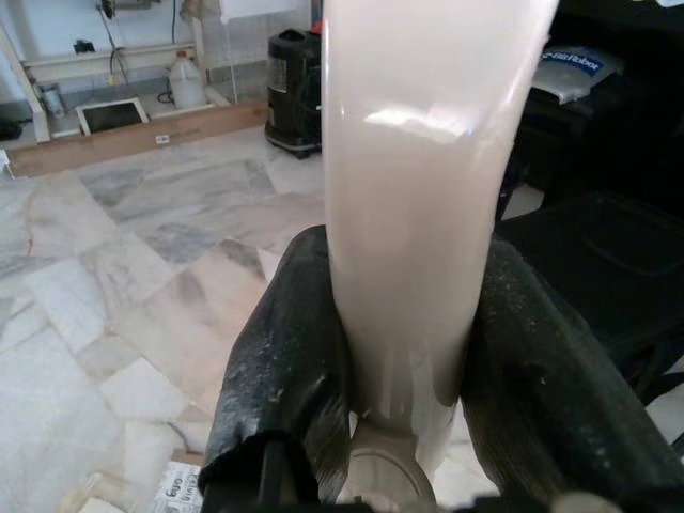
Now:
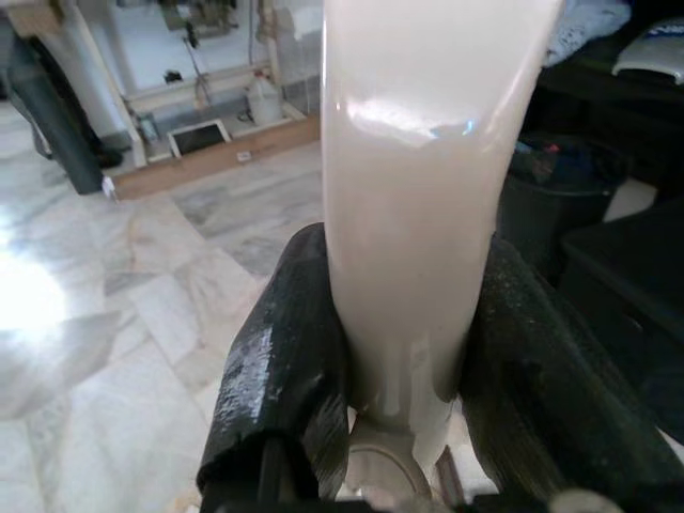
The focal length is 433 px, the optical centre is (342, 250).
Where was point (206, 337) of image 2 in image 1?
[115, 324]
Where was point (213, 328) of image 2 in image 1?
[122, 315]
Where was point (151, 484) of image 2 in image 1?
[44, 479]
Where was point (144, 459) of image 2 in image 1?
[38, 453]
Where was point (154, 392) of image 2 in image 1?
[52, 383]
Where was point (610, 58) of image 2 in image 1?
hidden
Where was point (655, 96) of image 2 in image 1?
[545, 113]
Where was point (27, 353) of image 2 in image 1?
out of view
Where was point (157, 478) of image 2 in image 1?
[52, 472]
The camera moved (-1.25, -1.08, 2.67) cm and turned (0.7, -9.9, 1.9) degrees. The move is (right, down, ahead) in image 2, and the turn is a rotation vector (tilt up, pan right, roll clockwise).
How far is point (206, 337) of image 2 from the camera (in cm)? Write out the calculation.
In image 1: (115, 324)
Lens distortion: small
Without the rotation = (115, 324) rotated by (-0.7, 9.9, -1.9) degrees = (205, 330)
Disparity in y = 330 - 337 = -7 px, too small to triangulate
Depth ≈ 104.9 cm
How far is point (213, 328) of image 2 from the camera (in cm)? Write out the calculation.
In image 1: (122, 315)
Lens distortion: small
Without the rotation = (122, 315) rotated by (-0.7, 9.9, -1.9) degrees = (211, 321)
Disparity in y = 321 - 328 = -7 px, too small to triangulate
Depth ≈ 106.7 cm
